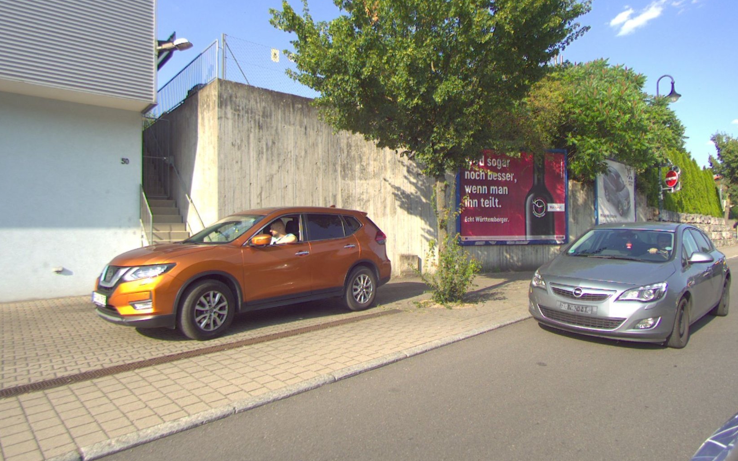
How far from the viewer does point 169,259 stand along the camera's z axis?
520cm

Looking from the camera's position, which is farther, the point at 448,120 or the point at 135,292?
the point at 448,120

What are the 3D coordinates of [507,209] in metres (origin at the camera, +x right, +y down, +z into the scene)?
(3.97, -0.57, 12.96)

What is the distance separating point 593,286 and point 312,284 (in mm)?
3699

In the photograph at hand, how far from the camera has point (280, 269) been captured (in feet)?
20.4

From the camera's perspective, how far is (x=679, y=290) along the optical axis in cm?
519

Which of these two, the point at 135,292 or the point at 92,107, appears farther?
the point at 92,107

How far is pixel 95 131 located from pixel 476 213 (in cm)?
964

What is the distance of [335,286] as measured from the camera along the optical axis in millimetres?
6949

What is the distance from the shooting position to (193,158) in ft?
34.3

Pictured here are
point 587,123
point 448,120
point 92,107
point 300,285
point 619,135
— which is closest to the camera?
point 300,285

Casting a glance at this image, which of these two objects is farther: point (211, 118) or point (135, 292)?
point (211, 118)

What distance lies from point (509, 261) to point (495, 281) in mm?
2762

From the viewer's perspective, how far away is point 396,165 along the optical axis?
39.4 ft

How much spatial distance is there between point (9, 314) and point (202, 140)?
4770 mm

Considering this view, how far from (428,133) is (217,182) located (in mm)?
4533

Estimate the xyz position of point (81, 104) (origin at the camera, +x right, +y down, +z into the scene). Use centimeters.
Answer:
(-617, -260, 943)

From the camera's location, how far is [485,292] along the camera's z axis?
28.8 feet

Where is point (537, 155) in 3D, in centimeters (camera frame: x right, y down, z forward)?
(466, -201, 1245)

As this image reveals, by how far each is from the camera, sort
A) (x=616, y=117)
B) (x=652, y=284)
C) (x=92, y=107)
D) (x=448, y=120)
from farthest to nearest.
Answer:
(x=616, y=117)
(x=92, y=107)
(x=448, y=120)
(x=652, y=284)

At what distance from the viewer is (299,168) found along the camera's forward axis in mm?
10615

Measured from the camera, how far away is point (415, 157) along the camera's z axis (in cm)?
825

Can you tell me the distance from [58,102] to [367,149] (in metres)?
6.96
